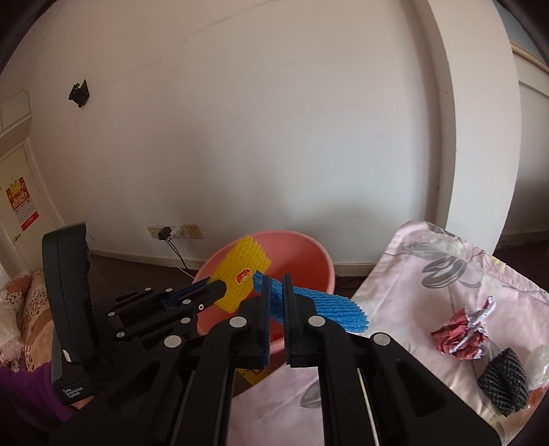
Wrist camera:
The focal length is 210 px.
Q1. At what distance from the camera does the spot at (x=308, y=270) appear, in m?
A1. 0.359 meters.

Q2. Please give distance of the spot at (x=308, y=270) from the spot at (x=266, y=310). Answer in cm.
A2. 28.0 centimeters.

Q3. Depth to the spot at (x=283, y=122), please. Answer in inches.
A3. 22.3 inches.

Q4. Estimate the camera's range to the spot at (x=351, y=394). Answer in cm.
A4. 4.0 centimeters.

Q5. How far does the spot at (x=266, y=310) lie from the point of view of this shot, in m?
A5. 0.089 meters.

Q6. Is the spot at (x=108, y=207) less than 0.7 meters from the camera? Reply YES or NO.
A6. NO.

